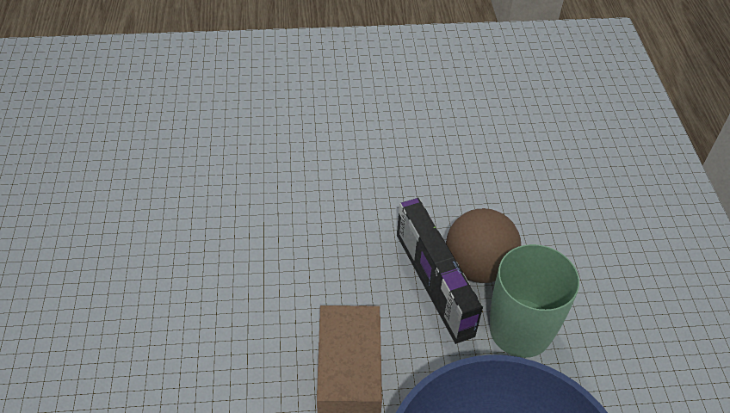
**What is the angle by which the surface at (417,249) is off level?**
90 deg

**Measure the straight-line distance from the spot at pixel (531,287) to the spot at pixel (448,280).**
8.1 cm

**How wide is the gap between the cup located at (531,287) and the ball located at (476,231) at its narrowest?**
0.9 cm

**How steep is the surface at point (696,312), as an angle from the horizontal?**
0 deg

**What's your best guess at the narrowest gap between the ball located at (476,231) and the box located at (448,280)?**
0.3 cm

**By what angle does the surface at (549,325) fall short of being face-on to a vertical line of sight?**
88 deg

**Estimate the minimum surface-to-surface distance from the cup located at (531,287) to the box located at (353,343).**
9.5 cm

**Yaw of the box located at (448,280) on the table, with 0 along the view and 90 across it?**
24 deg

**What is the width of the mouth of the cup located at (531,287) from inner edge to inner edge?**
6.1 cm

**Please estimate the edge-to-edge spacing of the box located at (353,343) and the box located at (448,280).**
6.3 cm

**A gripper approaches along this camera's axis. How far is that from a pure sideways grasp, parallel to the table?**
50 deg

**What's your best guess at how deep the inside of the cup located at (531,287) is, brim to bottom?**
7.4 cm

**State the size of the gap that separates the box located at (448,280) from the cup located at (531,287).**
1.0 cm

